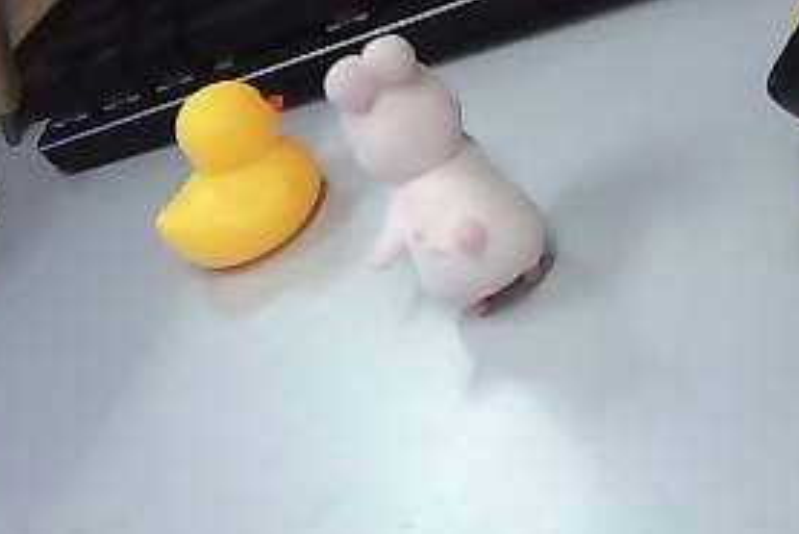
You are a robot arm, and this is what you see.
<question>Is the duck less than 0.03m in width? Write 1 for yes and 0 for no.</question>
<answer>0</answer>
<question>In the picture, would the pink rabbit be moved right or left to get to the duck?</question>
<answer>left</answer>
